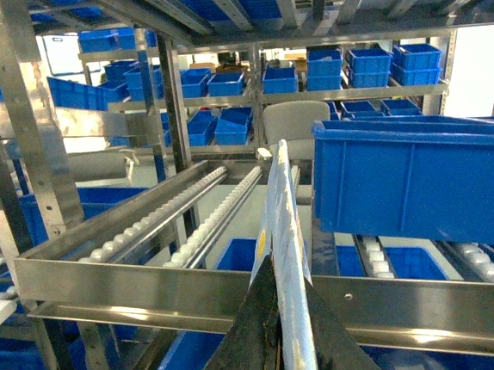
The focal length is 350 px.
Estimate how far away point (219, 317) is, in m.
0.504
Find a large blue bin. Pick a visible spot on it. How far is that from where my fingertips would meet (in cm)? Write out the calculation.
Where the fingertips would meet: pixel (276, 263), depth ≈ 10.1 cm
Large blue bin: pixel (410, 179), depth ≈ 53.9 cm
Ahead = object depth − fingertip depth = 53.9 − 10.1 = 43.8 cm
Right of the fingertips ≈ 25.0 cm
Down from the fingertips ≈ -3.2 cm
Total distance = √(ahead² + right² + down²) = √(43.8² + 25.0² + (-3.2)²) = 50.5 cm
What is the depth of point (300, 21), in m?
1.094
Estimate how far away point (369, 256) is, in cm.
55.9
